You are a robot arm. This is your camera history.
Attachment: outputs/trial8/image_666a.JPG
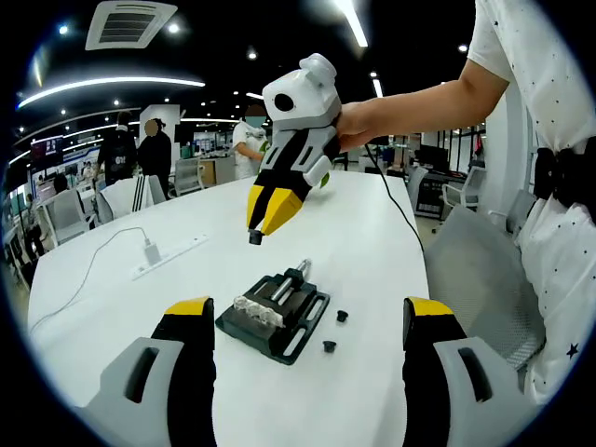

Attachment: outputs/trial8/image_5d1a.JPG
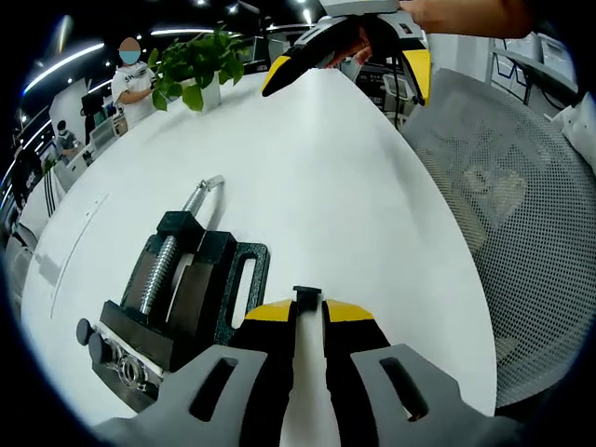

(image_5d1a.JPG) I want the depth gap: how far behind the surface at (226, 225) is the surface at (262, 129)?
16 centimeters

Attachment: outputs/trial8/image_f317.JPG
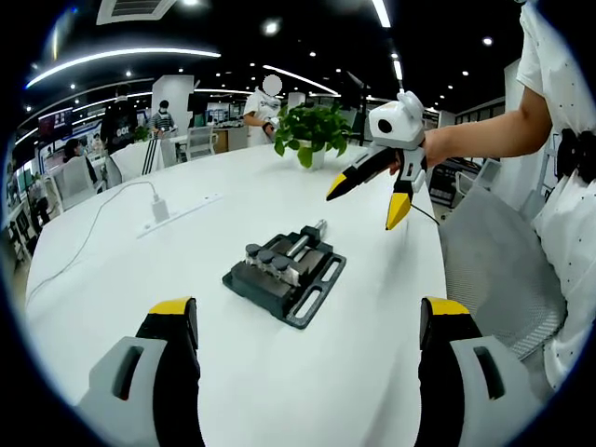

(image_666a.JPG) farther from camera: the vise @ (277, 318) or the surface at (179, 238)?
the surface at (179, 238)

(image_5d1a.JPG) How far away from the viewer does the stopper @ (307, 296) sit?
12 centimeters

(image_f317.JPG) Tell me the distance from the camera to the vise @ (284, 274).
22 centimeters

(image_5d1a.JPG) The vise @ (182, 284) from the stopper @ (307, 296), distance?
8 centimeters

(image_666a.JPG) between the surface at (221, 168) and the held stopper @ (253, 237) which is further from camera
the surface at (221, 168)

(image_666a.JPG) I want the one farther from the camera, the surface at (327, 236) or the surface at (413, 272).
the surface at (327, 236)

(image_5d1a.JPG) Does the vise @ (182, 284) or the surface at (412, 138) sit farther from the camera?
the surface at (412, 138)

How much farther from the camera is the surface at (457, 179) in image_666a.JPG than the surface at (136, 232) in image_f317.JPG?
184 centimeters

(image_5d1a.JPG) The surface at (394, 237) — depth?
16 centimeters

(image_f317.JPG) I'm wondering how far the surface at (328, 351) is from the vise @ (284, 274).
10 centimeters

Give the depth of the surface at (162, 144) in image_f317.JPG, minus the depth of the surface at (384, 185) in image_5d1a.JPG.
66 centimeters

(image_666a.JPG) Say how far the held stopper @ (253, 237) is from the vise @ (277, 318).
12 centimeters

